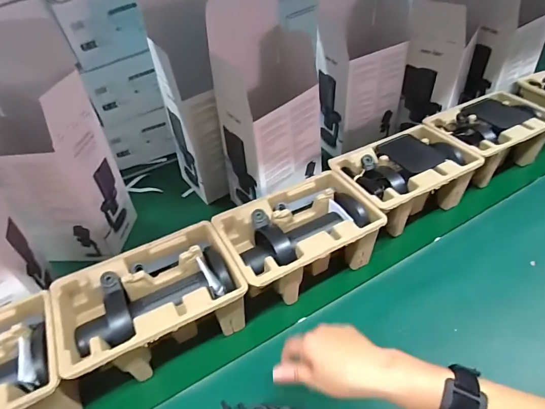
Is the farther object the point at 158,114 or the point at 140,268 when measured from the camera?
the point at 158,114

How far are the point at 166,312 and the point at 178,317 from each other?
0.052 ft

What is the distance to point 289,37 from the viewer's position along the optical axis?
653 mm

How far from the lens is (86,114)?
553 mm

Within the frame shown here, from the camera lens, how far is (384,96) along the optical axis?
777mm

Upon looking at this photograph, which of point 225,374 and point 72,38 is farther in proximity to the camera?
point 72,38

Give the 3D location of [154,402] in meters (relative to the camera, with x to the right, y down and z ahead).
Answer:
(-0.156, 0.262, 0.482)

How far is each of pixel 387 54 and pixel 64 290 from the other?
66.7cm

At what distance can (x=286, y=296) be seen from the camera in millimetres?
547

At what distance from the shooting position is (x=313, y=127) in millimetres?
630

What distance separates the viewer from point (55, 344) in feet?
1.371

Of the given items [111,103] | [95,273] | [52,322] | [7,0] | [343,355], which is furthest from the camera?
[111,103]

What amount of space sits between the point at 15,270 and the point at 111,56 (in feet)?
1.380

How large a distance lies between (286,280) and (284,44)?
0.415m

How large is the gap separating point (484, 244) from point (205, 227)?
0.463m

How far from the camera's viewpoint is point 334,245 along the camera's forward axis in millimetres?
501

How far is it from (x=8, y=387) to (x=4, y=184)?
10.56 inches

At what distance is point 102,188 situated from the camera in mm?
597

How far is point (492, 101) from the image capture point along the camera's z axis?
779mm

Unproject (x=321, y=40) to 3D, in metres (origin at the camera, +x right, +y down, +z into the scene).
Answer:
(0.097, -0.321, 0.714)

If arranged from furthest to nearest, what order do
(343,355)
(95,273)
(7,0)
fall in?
(7,0) → (95,273) → (343,355)

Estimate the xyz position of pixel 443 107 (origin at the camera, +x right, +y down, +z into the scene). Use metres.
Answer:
(0.355, -0.201, 0.754)

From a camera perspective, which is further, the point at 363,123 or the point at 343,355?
the point at 363,123
